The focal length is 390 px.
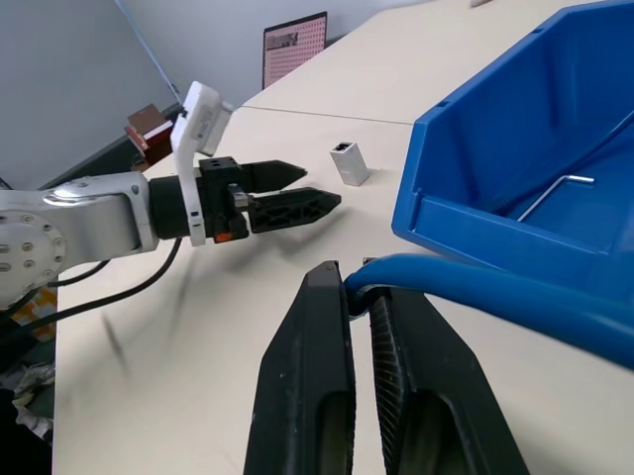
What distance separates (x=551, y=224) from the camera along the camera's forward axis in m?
0.199

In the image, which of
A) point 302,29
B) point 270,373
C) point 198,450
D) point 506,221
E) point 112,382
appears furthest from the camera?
point 302,29

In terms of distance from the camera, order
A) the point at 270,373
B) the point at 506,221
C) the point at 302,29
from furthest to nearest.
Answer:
the point at 302,29 → the point at 506,221 → the point at 270,373

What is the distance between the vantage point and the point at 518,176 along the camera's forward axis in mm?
228

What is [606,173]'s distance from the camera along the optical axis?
21.0 cm

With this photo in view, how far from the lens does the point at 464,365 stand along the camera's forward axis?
0.064m

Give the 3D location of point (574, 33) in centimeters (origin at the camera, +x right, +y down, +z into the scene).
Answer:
(14.7, -11.7, 21.7)

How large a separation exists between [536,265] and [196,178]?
21.1cm

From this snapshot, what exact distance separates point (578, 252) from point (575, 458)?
72 millimetres

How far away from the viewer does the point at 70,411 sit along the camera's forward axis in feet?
0.900

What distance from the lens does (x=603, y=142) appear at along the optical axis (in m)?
0.221

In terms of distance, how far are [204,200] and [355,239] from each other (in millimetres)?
109

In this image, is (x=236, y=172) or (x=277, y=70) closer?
(x=236, y=172)

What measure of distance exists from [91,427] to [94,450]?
0.070 feet

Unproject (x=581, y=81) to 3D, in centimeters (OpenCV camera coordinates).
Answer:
(15.8, -9.4, 22.7)

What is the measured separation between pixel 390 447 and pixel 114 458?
0.225 m

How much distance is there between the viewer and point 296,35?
3.245 ft

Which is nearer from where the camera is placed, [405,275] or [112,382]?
[405,275]

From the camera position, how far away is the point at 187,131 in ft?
0.794

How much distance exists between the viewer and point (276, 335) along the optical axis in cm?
7.2

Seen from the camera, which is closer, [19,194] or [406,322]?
[406,322]

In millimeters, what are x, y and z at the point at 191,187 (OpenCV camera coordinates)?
(-81, -35, 262)

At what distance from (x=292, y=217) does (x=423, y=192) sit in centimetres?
11.5
